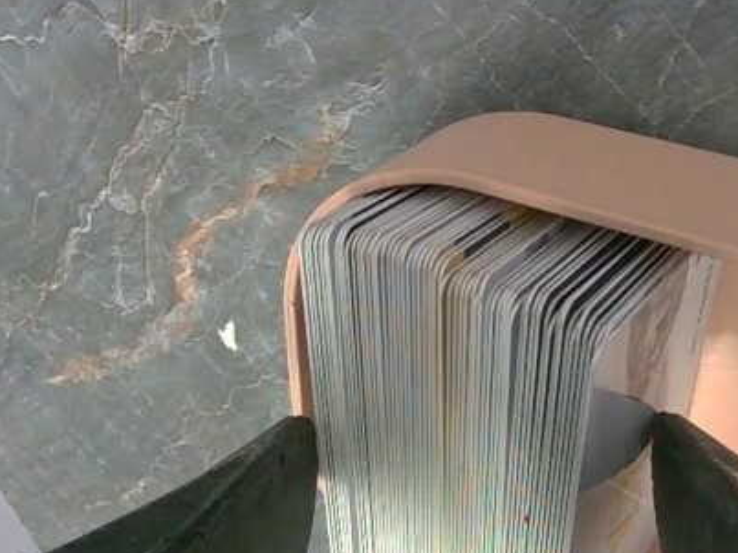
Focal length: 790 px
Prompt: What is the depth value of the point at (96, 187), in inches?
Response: 9.4 inches

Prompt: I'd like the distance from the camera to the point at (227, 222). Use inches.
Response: 8.6 inches

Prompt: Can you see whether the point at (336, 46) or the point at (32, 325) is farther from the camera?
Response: the point at (32, 325)

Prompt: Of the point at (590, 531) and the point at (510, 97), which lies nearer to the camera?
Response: the point at (590, 531)

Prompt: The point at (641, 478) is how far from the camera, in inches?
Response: 5.7 inches

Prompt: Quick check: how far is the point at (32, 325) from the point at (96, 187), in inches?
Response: 3.1 inches

